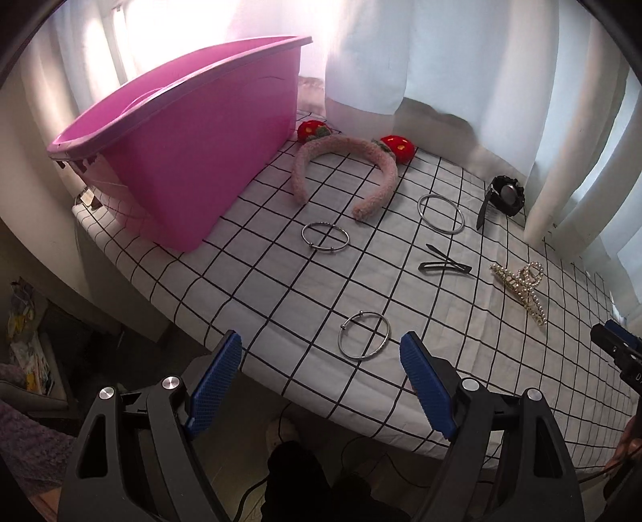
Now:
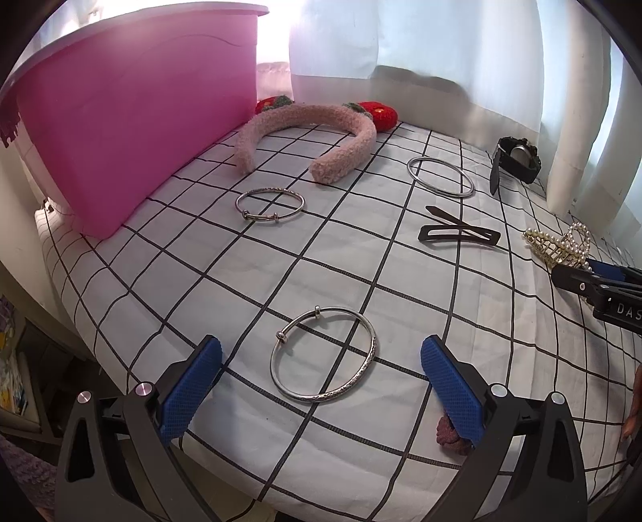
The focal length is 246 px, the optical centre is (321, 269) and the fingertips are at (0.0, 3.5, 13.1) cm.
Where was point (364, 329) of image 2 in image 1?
[384, 323]
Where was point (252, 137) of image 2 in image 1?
[304, 172]
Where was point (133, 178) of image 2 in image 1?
[213, 205]
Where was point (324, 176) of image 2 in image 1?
[361, 217]
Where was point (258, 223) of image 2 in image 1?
[320, 252]
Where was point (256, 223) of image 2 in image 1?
[318, 251]
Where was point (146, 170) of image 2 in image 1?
[221, 196]
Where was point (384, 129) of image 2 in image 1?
[403, 162]
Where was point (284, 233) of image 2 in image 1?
[337, 260]
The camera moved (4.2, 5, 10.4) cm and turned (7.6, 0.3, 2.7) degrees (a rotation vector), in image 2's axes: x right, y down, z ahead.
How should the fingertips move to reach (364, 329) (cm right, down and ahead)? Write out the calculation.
Same point in image 1: (384, 323)
Lens distortion: small
Corrected for the turn = (384, 323) rotated by (-7.6, -0.3, -2.7) degrees = (388, 355)
Shift in y = 355 − 329 = 26 px
Pixels from centre = 355 − 269 = 86 px
Depth = (focal length × move down − pixels from centre × move ahead) ÷ shift = (246 × 5 − 86 × 10.4) ÷ 26 = (1230 − 894.4) ÷ 26 = 335.6 ÷ 26 = 12.9 cm
Right of the camera = (x − centre x) × depth ÷ focal length = (364 − 321) × 12.9 ÷ 246 = 2.3 cm
Down from the camera = (y − centre y) × depth ÷ focal length = (329 − 269) × 12.9 ÷ 246 = 3.1 cm
Offset = (right, down, depth) − fingertips = (2.3, 3.1, 12.9) − (0.0, 3.5, 13.1) = (2.3, -0.4, -0.2) cm
Between the fingers? maybe
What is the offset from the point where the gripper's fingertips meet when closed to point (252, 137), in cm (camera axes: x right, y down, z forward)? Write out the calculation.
Same point in image 1: (304, 172)
Lens distortion: too large to triangulate
Estimated depth ≈ 23.1 cm
Right of the camera ≈ -7.5 cm
Down from the camera ≈ -14.3 cm
Offset = (right, down, depth) − fingertips = (-7.5, -14.3, 23.1) − (0.0, 3.5, 13.1) = (-7.5, -17.8, 10.0) cm
Between the fingers? no
